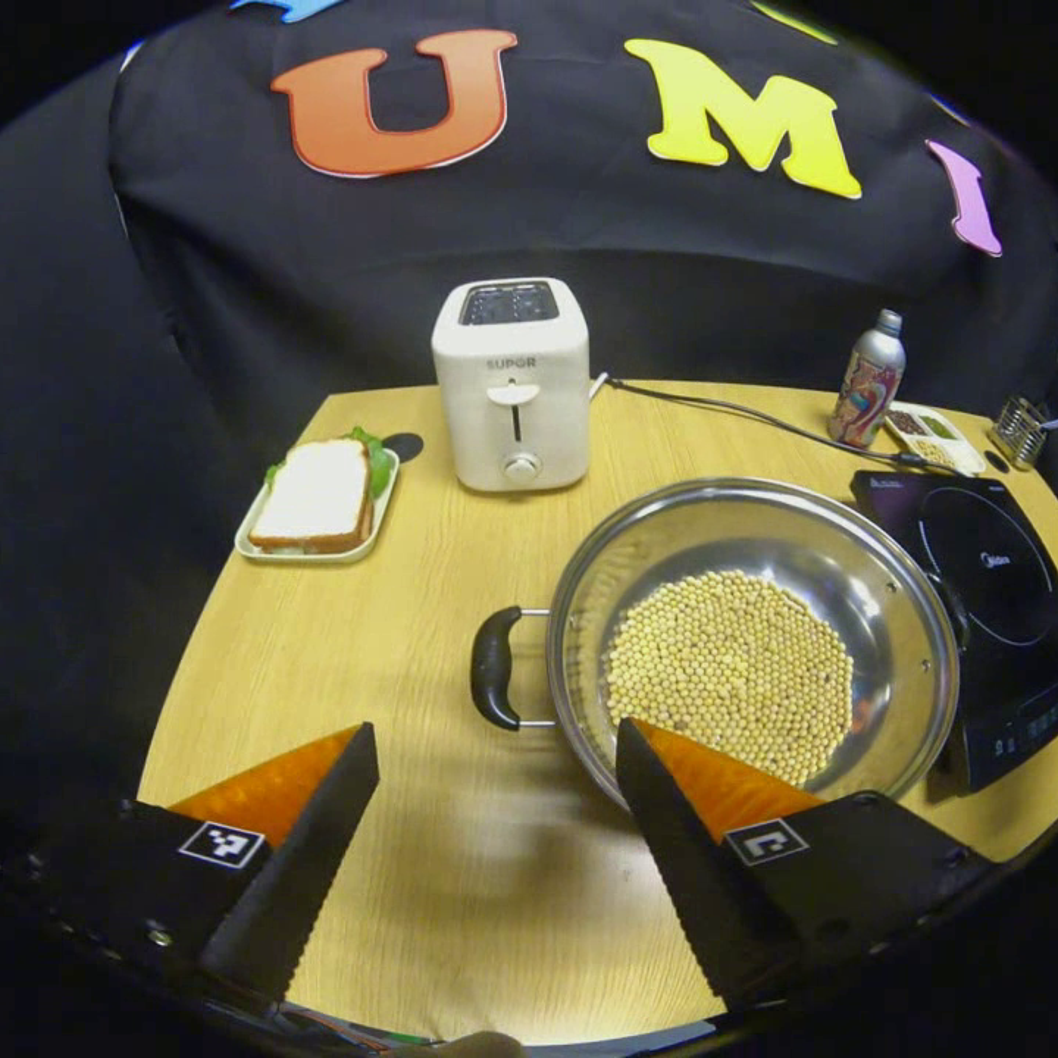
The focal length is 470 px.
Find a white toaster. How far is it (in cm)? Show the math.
Pixel: (512, 325)
Endpoints: (439, 387), (588, 382)
Size in the image = √((588 − 439)² + (387 − 382)²) = 149 px
Actual size ≈ 11.2 cm
Distance from the camera = focal length × actual size ÷ size in the image = 470 × 11.2 ÷ 149 = 35.3 cm
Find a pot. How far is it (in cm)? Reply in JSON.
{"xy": [753, 526], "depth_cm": 31.1}
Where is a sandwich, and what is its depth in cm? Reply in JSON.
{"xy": [328, 479], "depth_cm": 39.4}
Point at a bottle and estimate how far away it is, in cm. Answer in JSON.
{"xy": [877, 362], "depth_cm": 34.5}
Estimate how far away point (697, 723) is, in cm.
25.4
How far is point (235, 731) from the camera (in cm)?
26.2
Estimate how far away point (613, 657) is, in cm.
29.2
